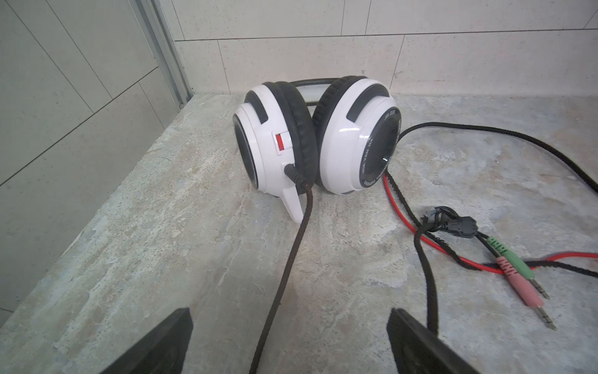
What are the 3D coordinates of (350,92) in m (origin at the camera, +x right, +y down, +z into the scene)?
(0.048, -0.077, 0.161)

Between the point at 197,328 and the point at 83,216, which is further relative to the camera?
the point at 83,216

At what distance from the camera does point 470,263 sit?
0.168 metres

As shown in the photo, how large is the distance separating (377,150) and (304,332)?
0.145 metres

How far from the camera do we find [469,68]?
1.129 feet

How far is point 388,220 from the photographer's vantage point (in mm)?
203

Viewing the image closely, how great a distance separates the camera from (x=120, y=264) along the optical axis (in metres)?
0.192

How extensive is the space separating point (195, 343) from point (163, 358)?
3.71 inches

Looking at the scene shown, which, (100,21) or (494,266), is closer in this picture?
(494,266)

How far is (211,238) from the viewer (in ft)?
0.665

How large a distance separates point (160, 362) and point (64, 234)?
11.76 inches

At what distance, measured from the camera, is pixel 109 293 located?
0.176 m

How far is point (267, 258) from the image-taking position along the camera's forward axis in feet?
0.612

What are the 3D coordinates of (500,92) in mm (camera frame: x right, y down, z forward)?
(365, -172, 360)

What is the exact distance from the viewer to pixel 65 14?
0.813 ft

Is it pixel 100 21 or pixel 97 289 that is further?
pixel 100 21

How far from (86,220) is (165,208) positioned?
145mm
